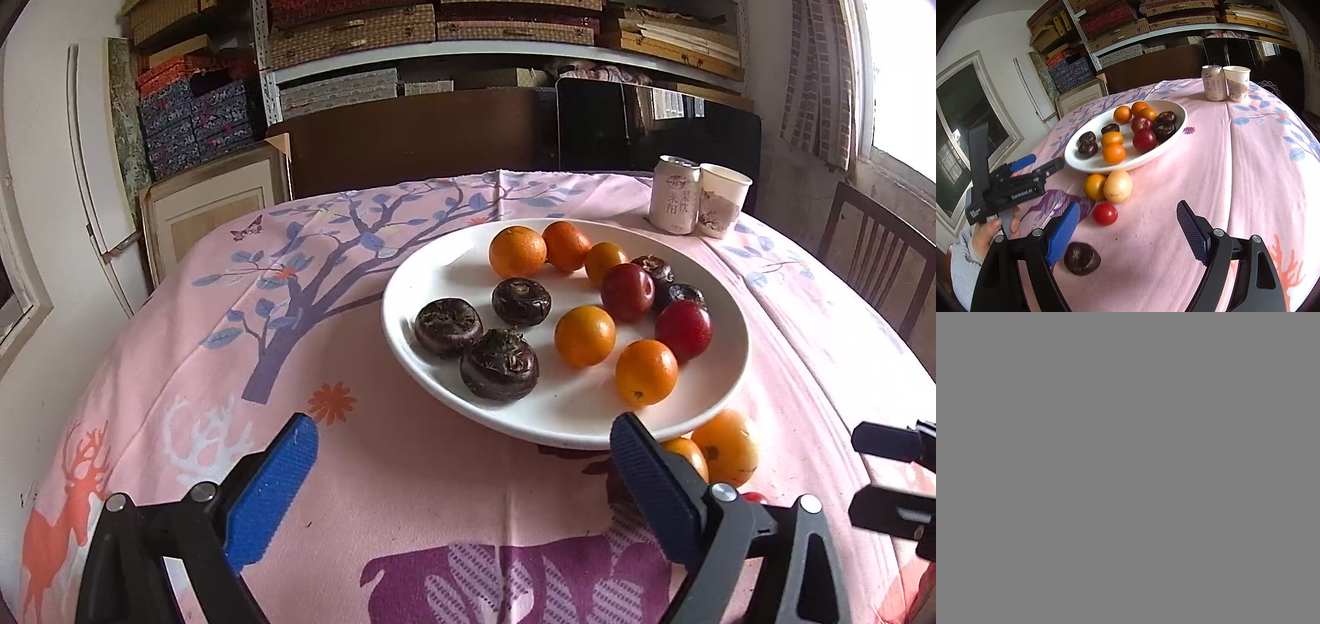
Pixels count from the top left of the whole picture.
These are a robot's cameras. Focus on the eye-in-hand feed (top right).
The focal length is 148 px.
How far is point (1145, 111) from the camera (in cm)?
28.5
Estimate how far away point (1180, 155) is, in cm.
21.9
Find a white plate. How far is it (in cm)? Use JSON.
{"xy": [1178, 112], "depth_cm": 27.0}
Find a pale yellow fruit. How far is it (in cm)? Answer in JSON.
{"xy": [1117, 186], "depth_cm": 17.6}
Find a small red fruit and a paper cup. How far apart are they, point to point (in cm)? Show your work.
Small red fruit: at (1104, 214), depth: about 16.2 cm
Paper cup: at (1237, 82), depth: about 23.3 cm
Offset across the image: about 36.8 cm
Depth offset = 23.3 - 16.2 = 7.1 cm
Total distance = sqrt(offset across the image^2 + depth offset^2) = sqrt(36.8^2 + 7.1^2) = 37.5 cm
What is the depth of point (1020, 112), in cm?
108.6
